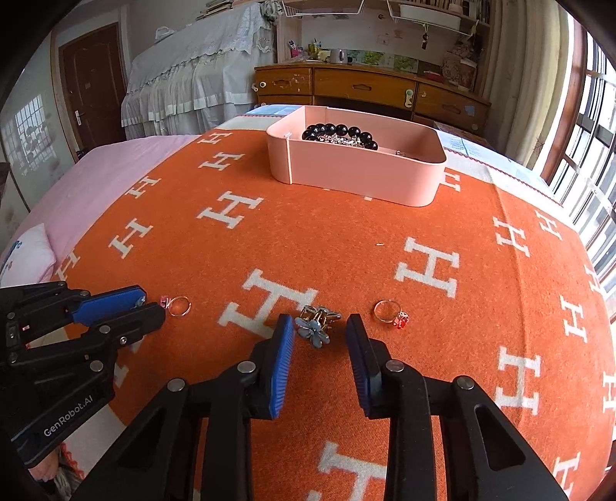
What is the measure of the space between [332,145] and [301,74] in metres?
1.104

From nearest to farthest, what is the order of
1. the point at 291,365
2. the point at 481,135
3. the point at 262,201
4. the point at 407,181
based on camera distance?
the point at 291,365
the point at 407,181
the point at 262,201
the point at 481,135

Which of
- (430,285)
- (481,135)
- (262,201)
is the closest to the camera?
(430,285)

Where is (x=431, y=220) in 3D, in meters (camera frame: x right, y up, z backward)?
(0.100, 0.039, -0.189)

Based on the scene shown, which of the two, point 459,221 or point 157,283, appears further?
point 459,221

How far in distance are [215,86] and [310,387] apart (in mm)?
1499

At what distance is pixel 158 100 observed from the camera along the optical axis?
1085mm

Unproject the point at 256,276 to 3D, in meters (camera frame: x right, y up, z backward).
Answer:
(-0.041, -0.008, -0.153)

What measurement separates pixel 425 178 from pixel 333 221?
8.9 cm

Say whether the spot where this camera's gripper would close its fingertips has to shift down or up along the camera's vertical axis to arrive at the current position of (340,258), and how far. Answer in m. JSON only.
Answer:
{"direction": "up", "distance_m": 0.041}

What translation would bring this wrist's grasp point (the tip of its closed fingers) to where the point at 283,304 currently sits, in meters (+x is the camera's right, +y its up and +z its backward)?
(-0.022, 0.013, -0.011)

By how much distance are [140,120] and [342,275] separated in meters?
2.199

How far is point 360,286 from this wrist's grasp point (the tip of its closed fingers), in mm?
39

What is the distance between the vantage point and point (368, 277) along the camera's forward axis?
0.498 ft

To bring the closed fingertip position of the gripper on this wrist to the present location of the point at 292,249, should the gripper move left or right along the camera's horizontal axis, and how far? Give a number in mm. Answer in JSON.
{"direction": "left", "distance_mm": 19}

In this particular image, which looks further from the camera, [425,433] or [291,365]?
[291,365]

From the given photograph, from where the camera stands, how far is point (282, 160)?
204 mm

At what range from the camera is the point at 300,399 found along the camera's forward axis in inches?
4.14

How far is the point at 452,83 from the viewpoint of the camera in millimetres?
845

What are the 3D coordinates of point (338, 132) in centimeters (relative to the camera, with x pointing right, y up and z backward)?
(2.3, 15.6, -24.6)

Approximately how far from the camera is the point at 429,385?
0.219 feet

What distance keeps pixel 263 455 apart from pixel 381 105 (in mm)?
1246

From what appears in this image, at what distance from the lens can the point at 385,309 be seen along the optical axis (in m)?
0.137

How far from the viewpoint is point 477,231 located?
0.183m

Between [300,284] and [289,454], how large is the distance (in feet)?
0.330

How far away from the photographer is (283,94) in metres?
1.004

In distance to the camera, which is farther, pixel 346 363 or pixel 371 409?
pixel 346 363
